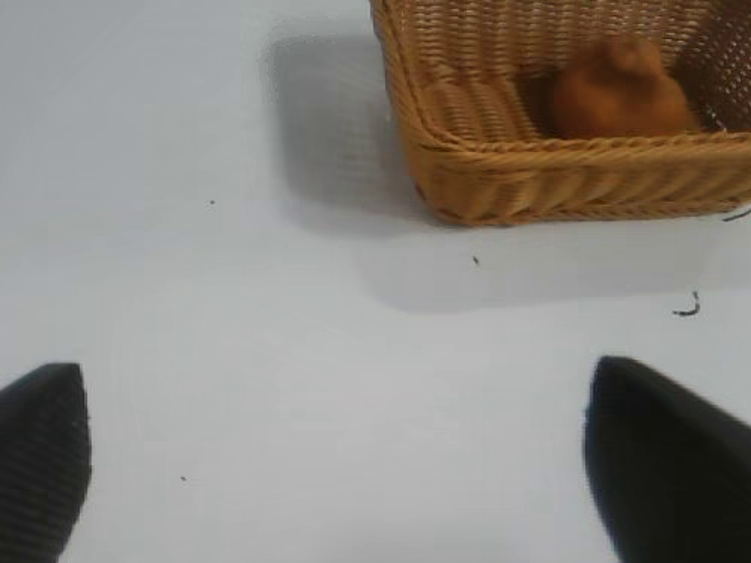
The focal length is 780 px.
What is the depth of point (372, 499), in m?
0.371
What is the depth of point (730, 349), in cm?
43.7
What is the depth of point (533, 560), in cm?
35.8
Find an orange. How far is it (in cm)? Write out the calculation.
Location: (620, 89)
Edges: (546, 89), (678, 86)
Size in the image = sqrt((678 - 546)^2 + (89 - 86)^2) = 132 px
Physical size ≈ 8.2 cm
Depth = focal length * physical size / size in the image = 780 * 8.2 / 132 = 48.5 cm
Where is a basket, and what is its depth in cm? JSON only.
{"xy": [565, 182], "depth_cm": 43.1}
